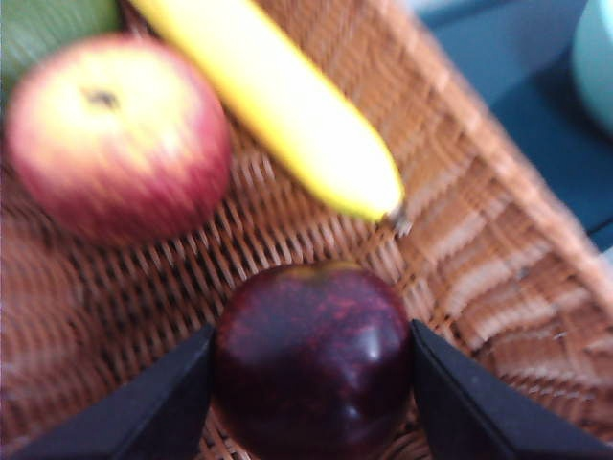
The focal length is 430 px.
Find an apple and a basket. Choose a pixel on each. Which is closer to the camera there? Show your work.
Apple: at (118, 138), depth: about 13.1 cm
Basket: at (494, 265), depth: about 16.2 cm
Compare the depths: 13.1 < 16.2
Closer: apple
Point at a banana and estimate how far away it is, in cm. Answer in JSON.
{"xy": [262, 77], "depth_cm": 17.3}
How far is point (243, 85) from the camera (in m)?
0.171
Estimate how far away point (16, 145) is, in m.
0.134
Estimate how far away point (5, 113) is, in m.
0.165
